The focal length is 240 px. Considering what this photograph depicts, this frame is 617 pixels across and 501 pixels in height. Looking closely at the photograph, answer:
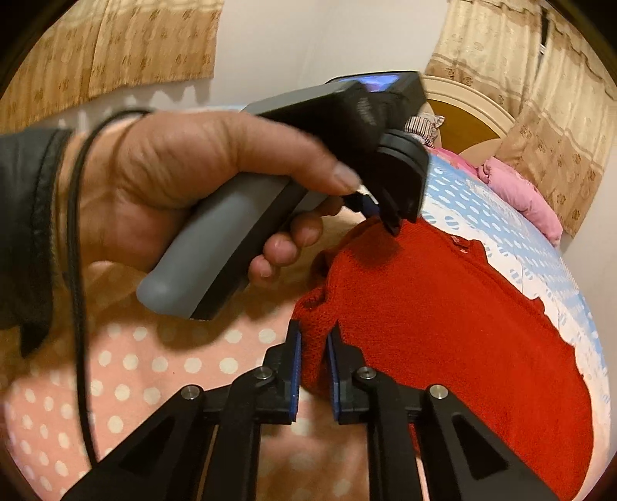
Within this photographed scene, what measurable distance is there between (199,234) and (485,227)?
1.702 feet

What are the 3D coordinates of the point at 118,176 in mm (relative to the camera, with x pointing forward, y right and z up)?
(68, -79, 37)

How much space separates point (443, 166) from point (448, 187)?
31.5 centimetres

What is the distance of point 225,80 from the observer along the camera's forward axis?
4.051 ft

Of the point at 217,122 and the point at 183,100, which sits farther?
the point at 183,100

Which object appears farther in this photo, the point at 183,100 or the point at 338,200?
the point at 183,100

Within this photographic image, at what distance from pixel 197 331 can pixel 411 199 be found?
0.486ft

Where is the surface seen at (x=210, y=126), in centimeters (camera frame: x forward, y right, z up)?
(7.5, -3.9, 5.4)

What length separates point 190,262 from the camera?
0.088 meters

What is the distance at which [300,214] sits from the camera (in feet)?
0.397

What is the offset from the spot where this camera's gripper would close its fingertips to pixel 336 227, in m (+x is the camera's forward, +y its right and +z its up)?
(0.102, 0.025, 0.074)

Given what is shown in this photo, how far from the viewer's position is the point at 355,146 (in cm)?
9.3

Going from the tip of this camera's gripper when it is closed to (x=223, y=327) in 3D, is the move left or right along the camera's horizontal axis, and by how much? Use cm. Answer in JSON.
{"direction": "left", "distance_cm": 5.0}

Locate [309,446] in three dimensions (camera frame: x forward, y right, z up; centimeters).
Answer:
(8.9, 0.0, -8.5)

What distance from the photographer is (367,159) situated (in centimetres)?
10.3

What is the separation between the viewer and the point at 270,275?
114 millimetres

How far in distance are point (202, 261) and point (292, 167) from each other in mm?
54

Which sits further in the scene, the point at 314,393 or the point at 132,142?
the point at 314,393

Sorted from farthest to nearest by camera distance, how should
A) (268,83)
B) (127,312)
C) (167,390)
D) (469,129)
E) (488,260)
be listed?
(268,83), (469,129), (488,260), (127,312), (167,390)

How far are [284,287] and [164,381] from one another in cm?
9.7

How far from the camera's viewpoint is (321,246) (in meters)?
0.204

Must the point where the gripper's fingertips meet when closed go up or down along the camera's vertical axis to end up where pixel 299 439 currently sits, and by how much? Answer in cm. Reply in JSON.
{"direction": "down", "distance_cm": 4.6}

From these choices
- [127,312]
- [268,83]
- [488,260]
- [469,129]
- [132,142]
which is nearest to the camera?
[132,142]

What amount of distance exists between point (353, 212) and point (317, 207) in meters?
0.134

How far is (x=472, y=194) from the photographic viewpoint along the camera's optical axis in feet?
1.848

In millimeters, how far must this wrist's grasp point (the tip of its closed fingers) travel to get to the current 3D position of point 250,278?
46

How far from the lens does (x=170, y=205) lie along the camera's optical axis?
3.40 inches
